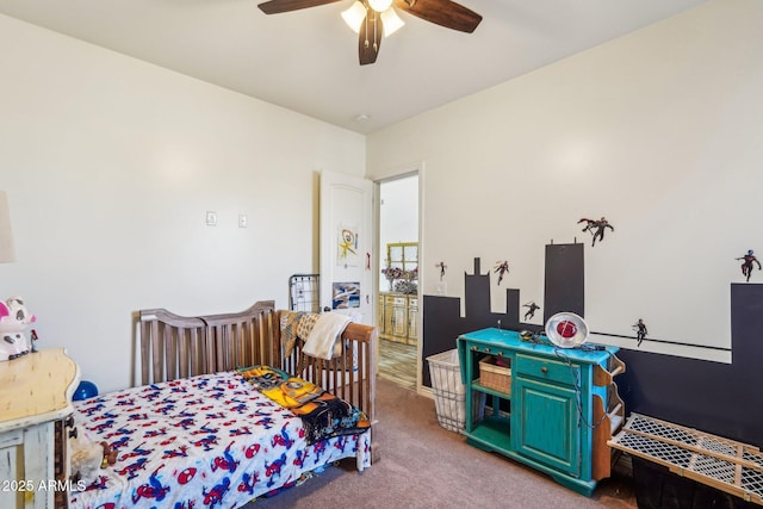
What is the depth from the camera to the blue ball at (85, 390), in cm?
215.2
